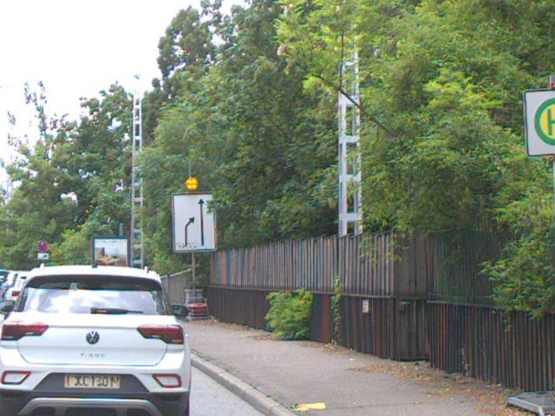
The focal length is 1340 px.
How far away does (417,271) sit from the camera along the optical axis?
2090 centimetres

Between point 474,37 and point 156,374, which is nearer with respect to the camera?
point 156,374

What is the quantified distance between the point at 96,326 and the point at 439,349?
834cm

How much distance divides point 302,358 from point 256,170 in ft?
58.1

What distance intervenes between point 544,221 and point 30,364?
19.5ft

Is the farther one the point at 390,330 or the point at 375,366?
the point at 390,330

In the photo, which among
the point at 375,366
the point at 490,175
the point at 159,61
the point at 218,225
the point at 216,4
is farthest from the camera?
the point at 159,61

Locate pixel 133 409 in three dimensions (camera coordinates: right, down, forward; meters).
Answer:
(-1.18, 1.57, 10.86)

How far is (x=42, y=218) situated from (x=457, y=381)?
205 ft

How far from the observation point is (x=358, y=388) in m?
16.2

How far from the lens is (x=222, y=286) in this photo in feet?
123

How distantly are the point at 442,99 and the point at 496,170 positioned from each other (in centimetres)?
101

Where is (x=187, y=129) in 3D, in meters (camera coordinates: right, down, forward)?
(-2.71, -2.24, 40.23)

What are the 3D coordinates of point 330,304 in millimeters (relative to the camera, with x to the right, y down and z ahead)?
(982, 1723, 25135)

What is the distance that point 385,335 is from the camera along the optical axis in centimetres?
2127

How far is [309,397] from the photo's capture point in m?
15.5

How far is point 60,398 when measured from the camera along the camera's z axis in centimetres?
1079

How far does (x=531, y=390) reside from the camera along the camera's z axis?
48.6 feet

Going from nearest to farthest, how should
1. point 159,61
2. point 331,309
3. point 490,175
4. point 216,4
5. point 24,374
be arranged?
point 24,374 → point 490,175 → point 331,309 → point 216,4 → point 159,61

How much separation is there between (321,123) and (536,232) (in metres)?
17.8

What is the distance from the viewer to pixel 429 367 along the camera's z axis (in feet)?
61.3

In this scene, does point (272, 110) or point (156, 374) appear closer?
point (156, 374)

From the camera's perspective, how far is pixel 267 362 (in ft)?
68.6
